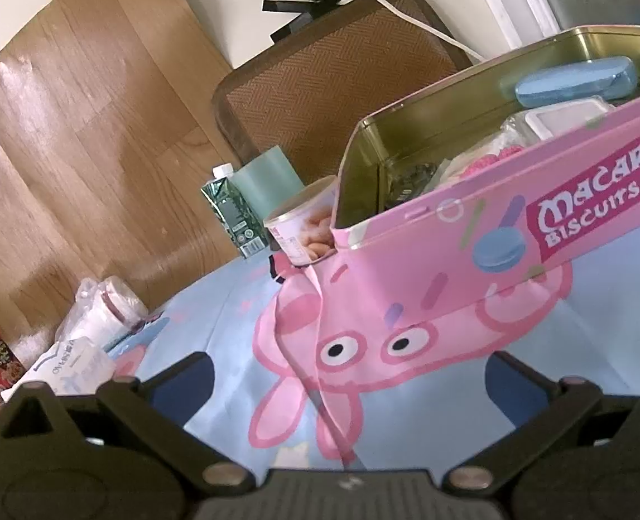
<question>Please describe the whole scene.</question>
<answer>A gripper reaches over a light blue covering printed with a pink cartoon character, where an open rectangular tin holds a few small items. A small carton, a pale green cylinder and a tub stand near the far edge, with some white items in clear plastic off to the left. Beyond them are a brown textured seat and a wood-look floor.</answer>
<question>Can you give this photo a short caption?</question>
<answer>Biscuit tin on a cartoon tablecloth</answer>
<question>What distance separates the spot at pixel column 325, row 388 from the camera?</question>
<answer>0.223 m.</answer>
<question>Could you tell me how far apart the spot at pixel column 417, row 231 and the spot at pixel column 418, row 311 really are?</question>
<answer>0.050 m.</answer>
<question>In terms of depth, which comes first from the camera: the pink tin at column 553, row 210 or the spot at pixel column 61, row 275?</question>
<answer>The pink tin at column 553, row 210.</answer>
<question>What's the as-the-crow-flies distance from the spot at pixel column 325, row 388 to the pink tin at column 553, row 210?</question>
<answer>0.153 m.</answer>
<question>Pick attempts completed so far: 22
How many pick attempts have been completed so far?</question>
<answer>22 pick attempts have been completed so far.</answer>
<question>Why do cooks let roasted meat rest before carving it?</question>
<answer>Resting helps the meat hold on to its juices when it is cut.</answer>
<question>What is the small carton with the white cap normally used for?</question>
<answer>It is normally used to hold a drink.</answer>
